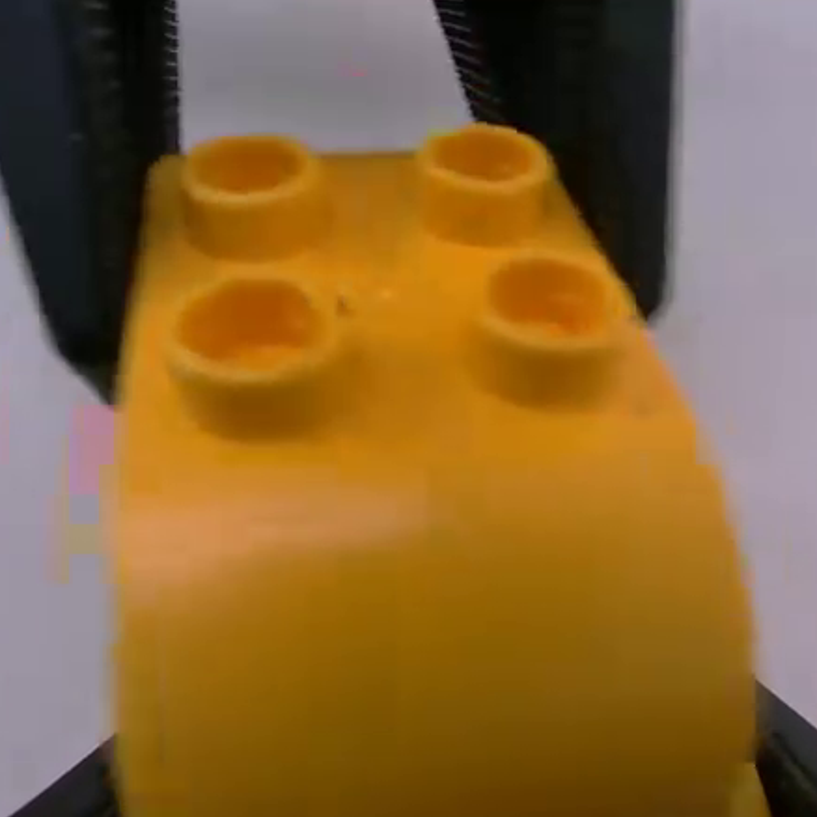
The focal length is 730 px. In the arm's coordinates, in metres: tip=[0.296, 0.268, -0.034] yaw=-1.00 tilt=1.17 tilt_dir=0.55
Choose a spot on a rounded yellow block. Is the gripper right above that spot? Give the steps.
Rounded yellow block: pixel (420, 620)
Spot straight below the gripper: (464, 711)
Offset right in the image ≈ -0.004 m
Offset up in the image ≈ -0.019 m (measured in the arm's xy plane; from this camera angle, the point appears above the landing spot)
Image right, in the arm's axes = (cos(yaw), sin(yaw)) = (cos(-1.00), sin(-1.00)) = (0.540, -0.841)
Image up, in the arm's axes = (-sin(yaw), cos(yaw)) = (0.841, 0.540)
Move = offset right × image right + offset up × image up = -0.004 × (0.540, -0.841) + (-0.019) × (0.841, 0.540) = (-0.018, -0.007) m
Target = tip + move = (0.296, 0.268) + (-0.018, -0.007) = (0.278, 0.261) m
Distance to move = √((-0.018)² + (-0.007)²) = 0.019 m
Lined up (within 0.02 m)? 0.019 < 0.02, so yes
